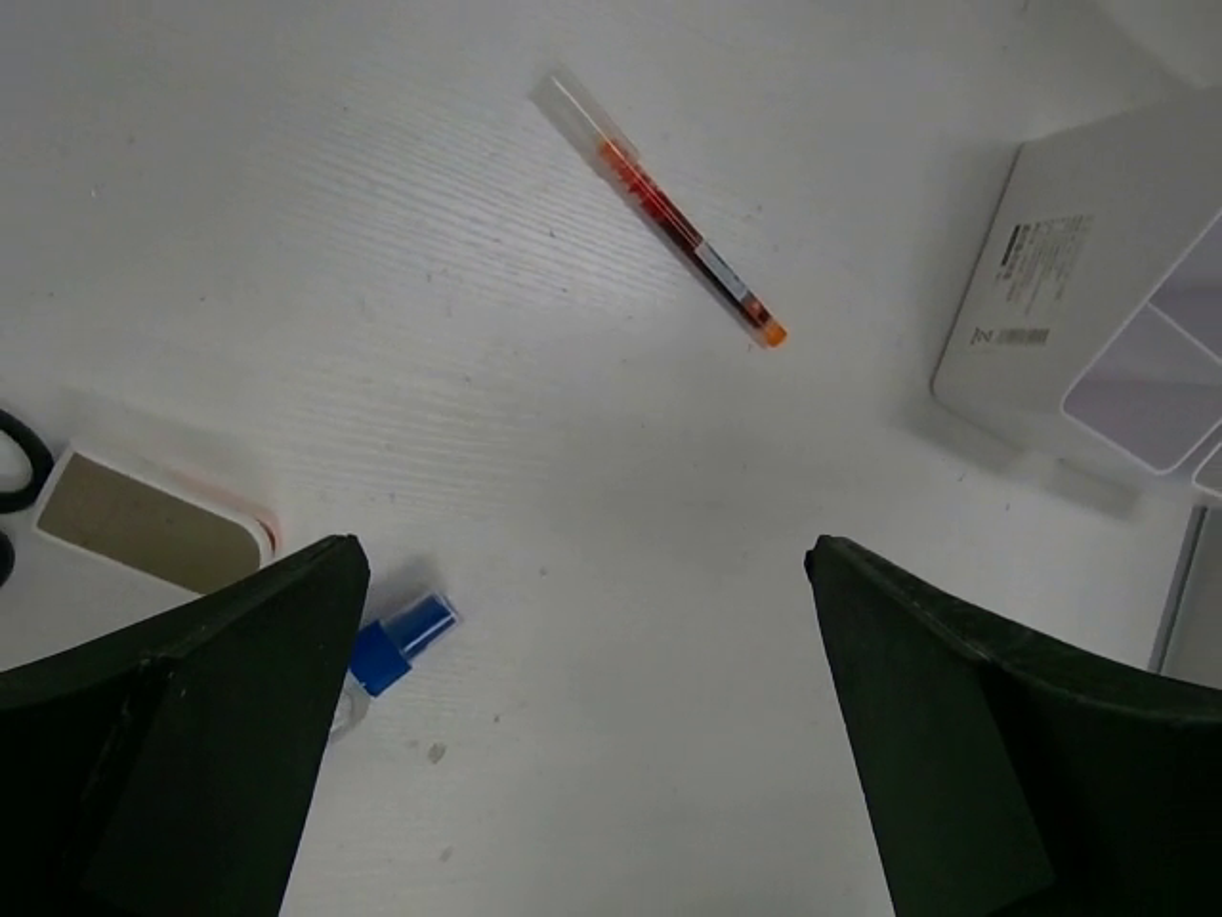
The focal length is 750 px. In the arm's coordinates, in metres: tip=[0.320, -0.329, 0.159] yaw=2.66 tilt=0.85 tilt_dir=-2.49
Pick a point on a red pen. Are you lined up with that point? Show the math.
Red pen: pixel (562, 96)
Spot straight below the gripper: (434, 465)
Gap right in the image ≈ 0.051 m
Gap up in the image ≈ 0.135 m
Image right, in the arm's axes = (cos(yaw), sin(yaw)) = (cos(2.66), sin(2.66)) = (-0.886, 0.463)
Image up, in the arm's axes = (-sin(yaw), cos(yaw)) = (-0.463, -0.886)
Move = gap right · image right + gap up · image up = 0.051 · (-0.886, 0.463) + 0.135 · (-0.463, -0.886) = (-0.108, -0.096) m
Goal = tip + move = (0.320, -0.329) + (-0.108, -0.096) = (0.212, -0.425) m
Length of the move = √((-0.108)² + (-0.096)²) = 0.144 m
Lined up (within 0.02 m)? 0.144 ≥ 0.02, so no
